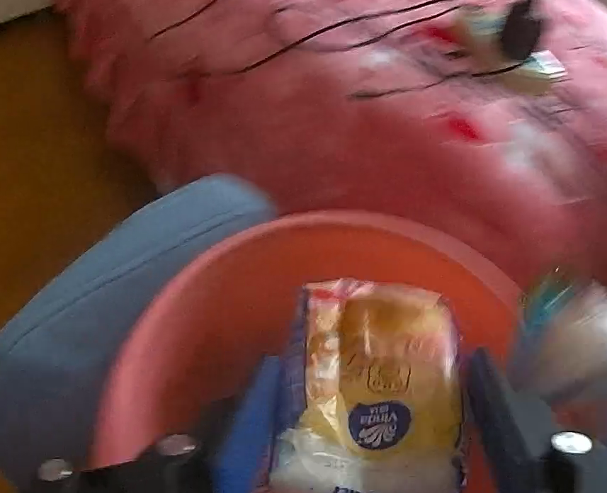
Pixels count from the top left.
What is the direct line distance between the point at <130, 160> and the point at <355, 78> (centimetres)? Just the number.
69.2
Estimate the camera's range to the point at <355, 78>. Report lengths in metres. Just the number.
0.360
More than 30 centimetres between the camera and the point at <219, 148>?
Yes.
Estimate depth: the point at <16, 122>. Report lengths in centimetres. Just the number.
91.6
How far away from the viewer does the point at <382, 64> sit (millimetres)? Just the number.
385
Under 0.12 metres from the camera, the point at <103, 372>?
No.
